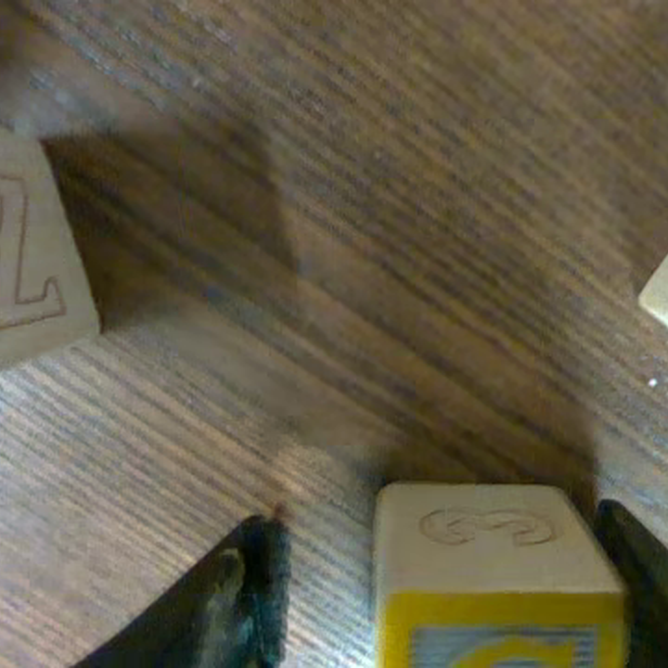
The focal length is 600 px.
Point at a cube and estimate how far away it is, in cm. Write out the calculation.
Position in the image: (500, 592)
Endpoints: (375, 576), (616, 576)
Apparent size = 616 - 375 = 241 px
True size ≈ 2.9 cm
Depth = focal length * true size / apparent size = 600 * 2.9 / 241 = 7.2 cm
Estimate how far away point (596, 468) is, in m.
0.10
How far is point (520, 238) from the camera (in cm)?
9.3
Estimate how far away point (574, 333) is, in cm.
9.6
